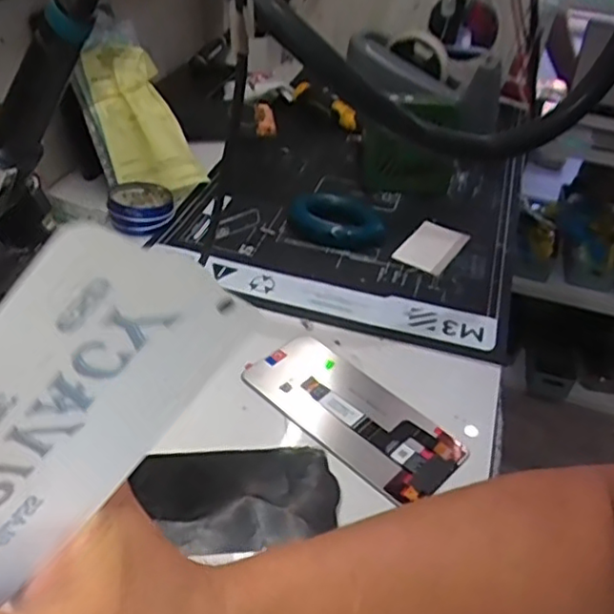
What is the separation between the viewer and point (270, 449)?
0.432 m

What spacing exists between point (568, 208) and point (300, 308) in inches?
52.56

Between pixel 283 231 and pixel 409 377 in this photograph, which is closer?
pixel 409 377

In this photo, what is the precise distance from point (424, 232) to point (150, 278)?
496mm

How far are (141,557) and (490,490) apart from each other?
0.630 ft

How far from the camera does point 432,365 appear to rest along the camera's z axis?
502 mm

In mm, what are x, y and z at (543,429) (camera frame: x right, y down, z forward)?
(548, 283, 1471)

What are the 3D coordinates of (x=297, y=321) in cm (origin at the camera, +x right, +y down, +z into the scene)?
(-0.8, 1.2, 52.7)

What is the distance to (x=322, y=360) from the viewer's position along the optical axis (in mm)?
489

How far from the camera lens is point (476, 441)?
1.444 feet

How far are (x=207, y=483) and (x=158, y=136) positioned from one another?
389 mm

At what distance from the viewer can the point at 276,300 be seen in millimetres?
544

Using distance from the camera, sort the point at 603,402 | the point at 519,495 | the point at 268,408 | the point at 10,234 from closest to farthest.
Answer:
1. the point at 519,495
2. the point at 268,408
3. the point at 10,234
4. the point at 603,402

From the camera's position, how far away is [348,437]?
43.7 cm

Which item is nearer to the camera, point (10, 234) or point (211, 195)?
point (10, 234)

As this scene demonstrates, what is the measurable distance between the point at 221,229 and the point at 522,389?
3.594ft

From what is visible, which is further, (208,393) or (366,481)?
(208,393)

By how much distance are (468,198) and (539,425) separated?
3.049 feet

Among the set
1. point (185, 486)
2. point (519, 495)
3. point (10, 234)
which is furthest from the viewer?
point (10, 234)

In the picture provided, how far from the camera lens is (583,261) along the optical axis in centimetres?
140.6

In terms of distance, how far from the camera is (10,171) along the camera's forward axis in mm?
455

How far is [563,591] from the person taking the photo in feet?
0.992

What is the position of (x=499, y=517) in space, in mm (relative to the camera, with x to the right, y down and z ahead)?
(96, 105, 318)
